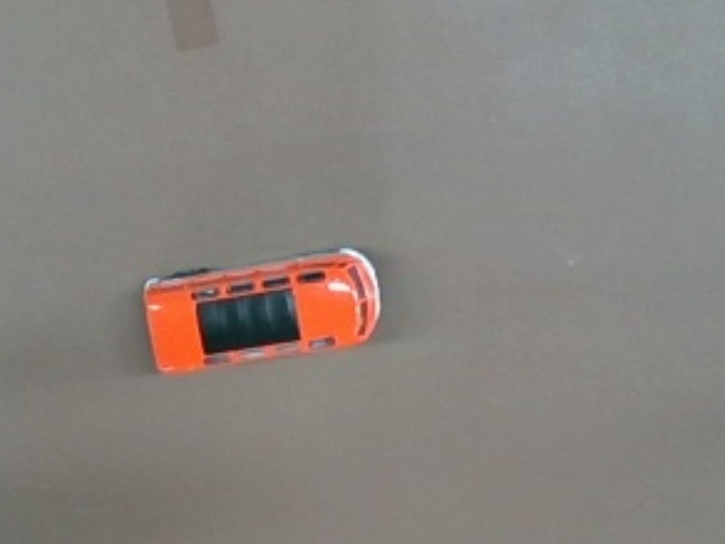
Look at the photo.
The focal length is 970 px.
Question: Give me the depth of the bus near (261, 314). Give it in centimetres. Round it. Digits only.
Answer: 48

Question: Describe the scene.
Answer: An orange toy van or bus with a dark panel on its roof sits on a plain grayish-brown surface. A small brown strip is visible near the top edge. The rest of the surface looks mostly empty.

Question: Give an estimate of the distance between the spot at pixel (450, 90) and the bus near (261, 314). Give it in centimetres. Round it. Digits only.
Answer: 16

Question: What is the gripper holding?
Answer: Nothing; no gripper is visible.

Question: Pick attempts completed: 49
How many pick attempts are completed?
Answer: 49 pick attempts

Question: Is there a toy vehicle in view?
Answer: Yes, there is one.

